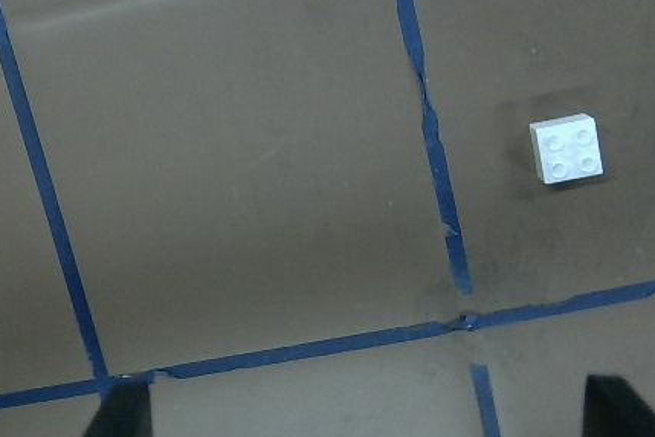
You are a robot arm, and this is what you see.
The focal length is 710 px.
the block near (564, 141) vertical displacement from end effector boresight, wrist camera	1.2 inches up
the block near (564, 141) L/R of the fingertips	right
gripper advance to level with the block near (564, 141)	9.2 inches
